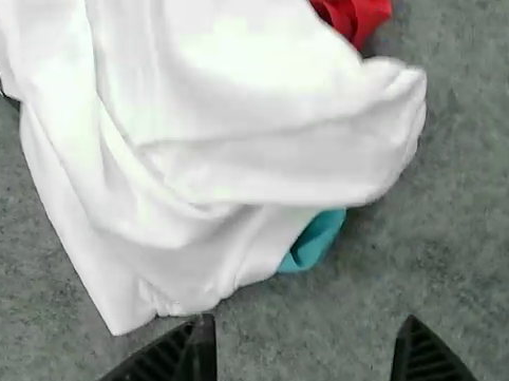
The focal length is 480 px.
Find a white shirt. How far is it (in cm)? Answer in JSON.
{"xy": [195, 138], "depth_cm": 21.5}
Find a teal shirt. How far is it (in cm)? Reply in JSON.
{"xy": [316, 237], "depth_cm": 24.2}
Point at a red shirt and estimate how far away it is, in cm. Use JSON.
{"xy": [353, 16], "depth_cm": 21.6}
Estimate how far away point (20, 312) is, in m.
0.278
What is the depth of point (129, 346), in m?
0.278
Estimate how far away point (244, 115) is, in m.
0.205
